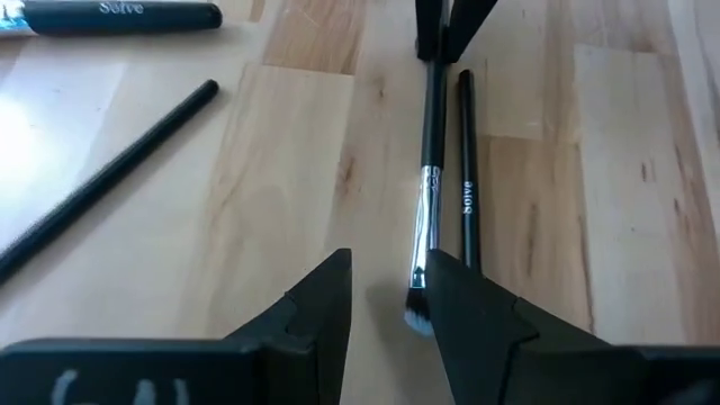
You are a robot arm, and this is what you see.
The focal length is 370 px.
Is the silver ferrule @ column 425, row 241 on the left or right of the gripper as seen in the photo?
right
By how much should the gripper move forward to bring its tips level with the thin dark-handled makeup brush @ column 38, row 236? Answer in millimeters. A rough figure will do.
8 millimeters
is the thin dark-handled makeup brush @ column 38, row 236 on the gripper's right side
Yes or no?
no
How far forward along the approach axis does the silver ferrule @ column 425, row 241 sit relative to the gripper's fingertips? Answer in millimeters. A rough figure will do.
10 millimeters
